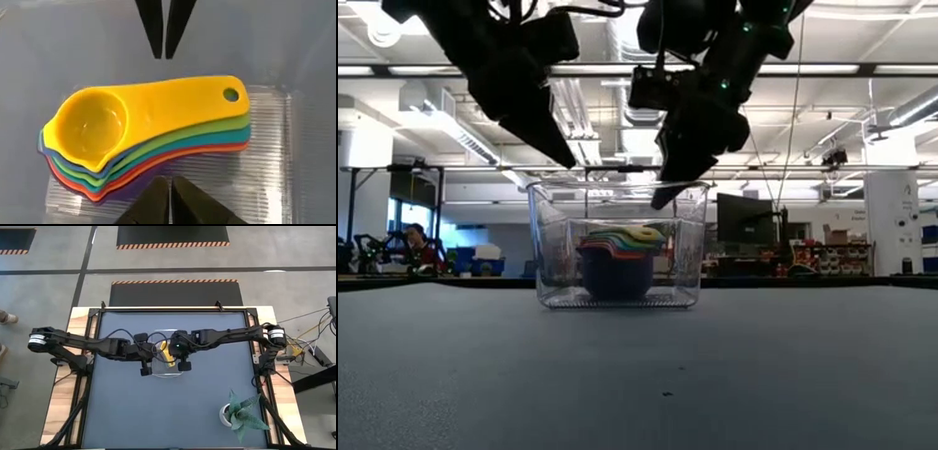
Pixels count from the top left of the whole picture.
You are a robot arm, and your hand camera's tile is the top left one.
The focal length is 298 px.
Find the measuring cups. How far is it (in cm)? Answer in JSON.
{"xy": [139, 139], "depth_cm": 18.4}
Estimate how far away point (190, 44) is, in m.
0.288
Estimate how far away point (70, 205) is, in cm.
26.4
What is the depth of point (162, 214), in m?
0.075
